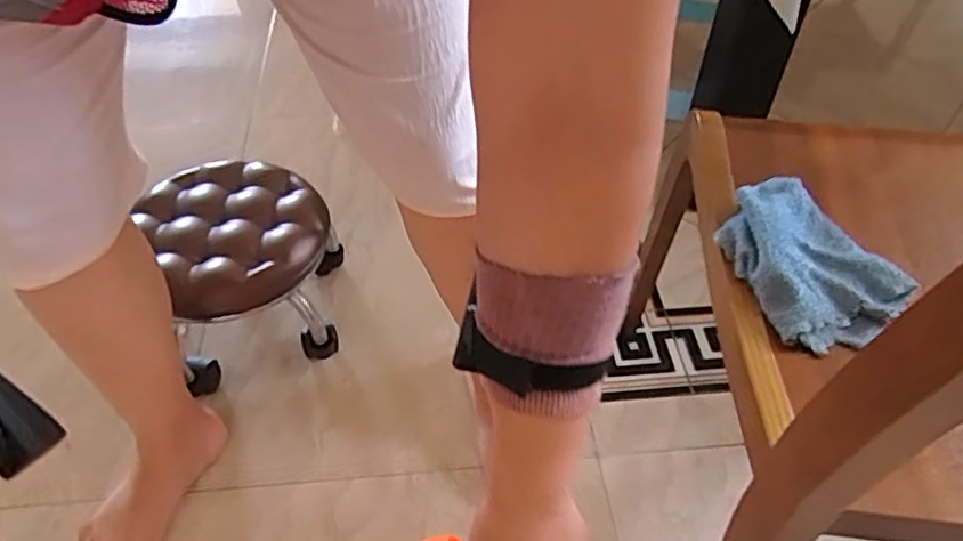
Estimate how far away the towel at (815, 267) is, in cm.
57.4
